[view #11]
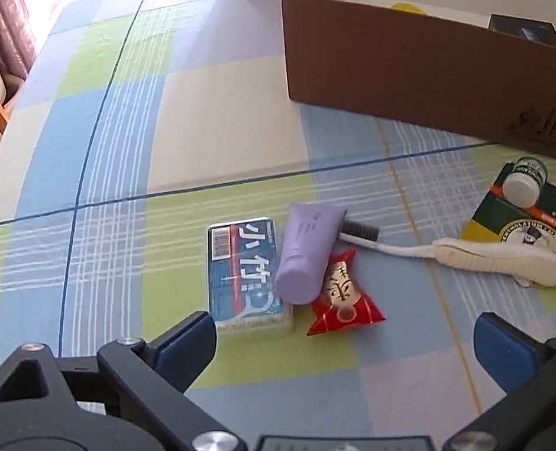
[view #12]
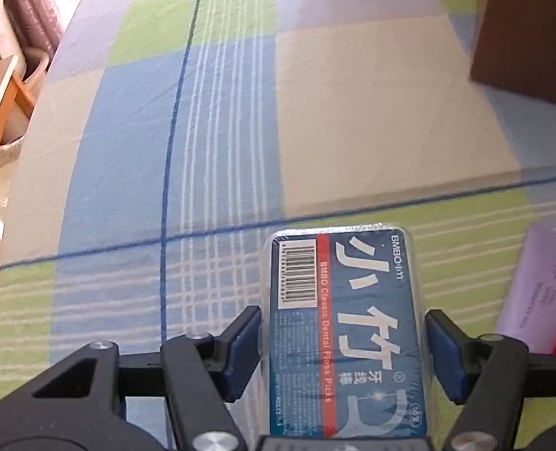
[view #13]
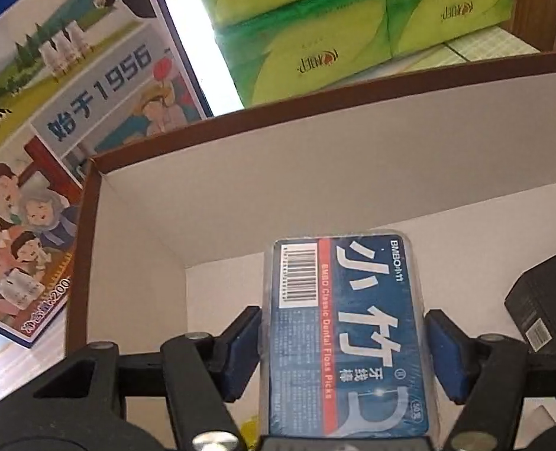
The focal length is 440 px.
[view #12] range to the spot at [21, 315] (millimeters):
241
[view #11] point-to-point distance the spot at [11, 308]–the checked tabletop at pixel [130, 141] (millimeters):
199
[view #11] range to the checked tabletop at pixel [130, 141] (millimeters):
423
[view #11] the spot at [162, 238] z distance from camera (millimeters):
357
